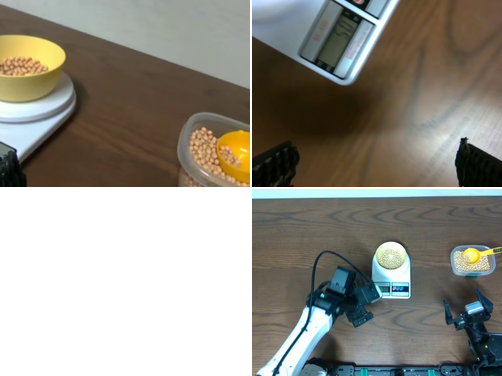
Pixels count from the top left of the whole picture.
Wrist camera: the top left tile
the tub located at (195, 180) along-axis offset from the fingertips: 12 cm.
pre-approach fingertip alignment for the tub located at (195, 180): Right by 5 cm and down by 12 cm.
